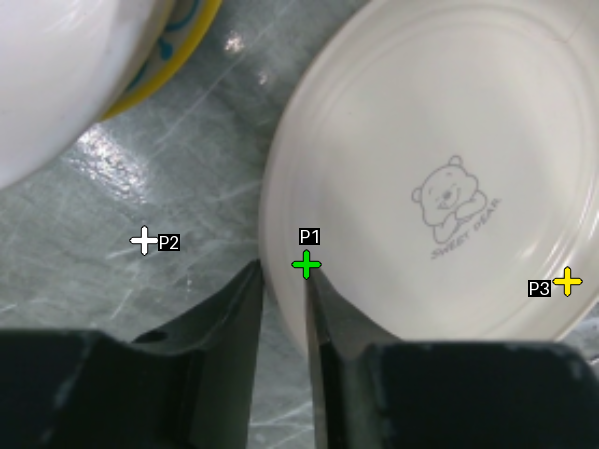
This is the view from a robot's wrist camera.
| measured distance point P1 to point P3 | 5.9in |
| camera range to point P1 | 6.6in |
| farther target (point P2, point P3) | point P3 |
